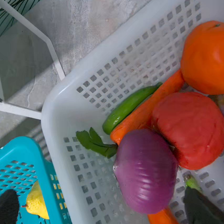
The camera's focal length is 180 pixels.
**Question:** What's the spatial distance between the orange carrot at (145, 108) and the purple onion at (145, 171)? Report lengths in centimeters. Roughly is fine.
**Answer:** 9

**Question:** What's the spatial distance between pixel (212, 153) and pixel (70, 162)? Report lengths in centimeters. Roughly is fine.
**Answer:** 14

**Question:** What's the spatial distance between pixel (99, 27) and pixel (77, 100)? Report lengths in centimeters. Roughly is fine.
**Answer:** 18

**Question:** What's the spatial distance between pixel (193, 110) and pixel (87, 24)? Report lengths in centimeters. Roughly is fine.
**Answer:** 26

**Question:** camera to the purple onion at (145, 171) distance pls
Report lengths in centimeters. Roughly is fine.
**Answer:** 16

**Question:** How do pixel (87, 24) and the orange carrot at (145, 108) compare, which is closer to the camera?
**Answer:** orange carrot at (145, 108)

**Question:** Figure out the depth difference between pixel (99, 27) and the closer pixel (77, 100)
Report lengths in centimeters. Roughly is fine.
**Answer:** 11

